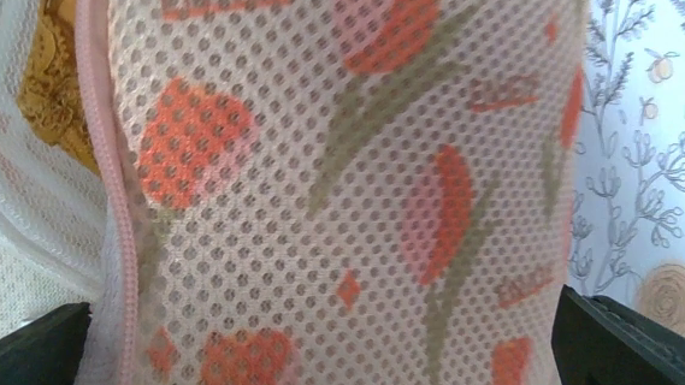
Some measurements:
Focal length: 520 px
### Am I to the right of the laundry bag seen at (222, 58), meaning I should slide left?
yes

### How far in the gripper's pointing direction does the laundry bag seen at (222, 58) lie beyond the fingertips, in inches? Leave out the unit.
0.3

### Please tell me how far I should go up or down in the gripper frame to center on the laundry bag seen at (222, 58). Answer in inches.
up by 1.9

